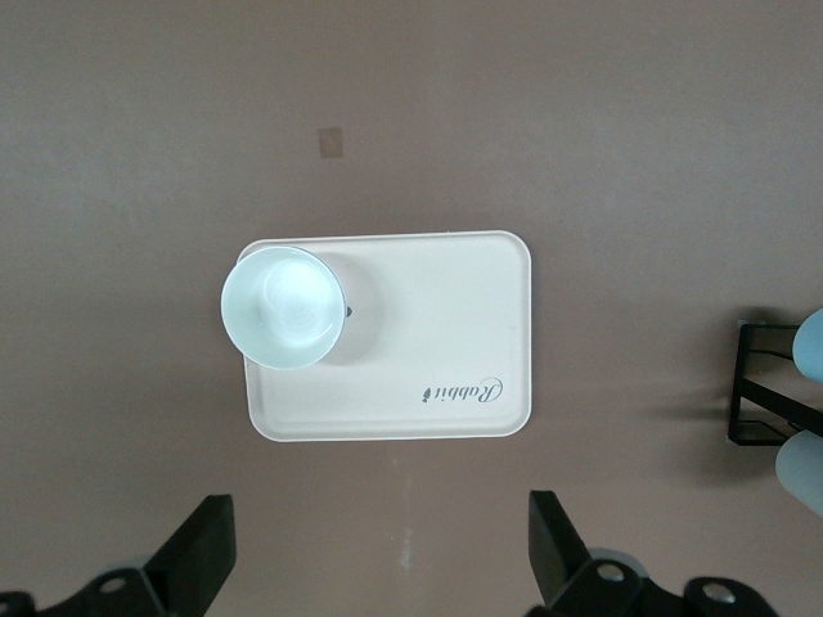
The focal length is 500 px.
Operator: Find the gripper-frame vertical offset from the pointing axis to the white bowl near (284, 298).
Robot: 47 millimeters up
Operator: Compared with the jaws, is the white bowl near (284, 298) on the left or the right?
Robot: left
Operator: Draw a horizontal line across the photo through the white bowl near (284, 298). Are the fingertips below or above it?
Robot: Below
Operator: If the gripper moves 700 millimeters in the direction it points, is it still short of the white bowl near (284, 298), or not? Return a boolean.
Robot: False
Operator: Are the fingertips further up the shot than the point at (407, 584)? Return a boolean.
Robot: True
